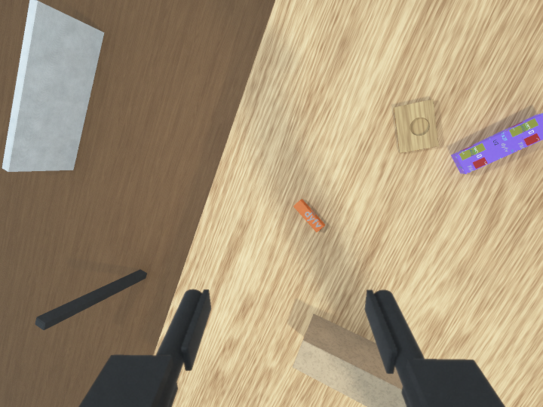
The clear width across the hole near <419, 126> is 24 mm.
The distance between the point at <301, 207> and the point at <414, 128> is 192 mm.
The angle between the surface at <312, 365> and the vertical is 90°.
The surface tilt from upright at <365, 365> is 0°.
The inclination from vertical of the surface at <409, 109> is 90°.
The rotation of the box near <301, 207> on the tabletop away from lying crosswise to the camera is 46°.
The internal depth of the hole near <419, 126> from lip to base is 6 mm.
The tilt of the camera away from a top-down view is 19°.
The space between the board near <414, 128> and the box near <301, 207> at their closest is 148 mm.
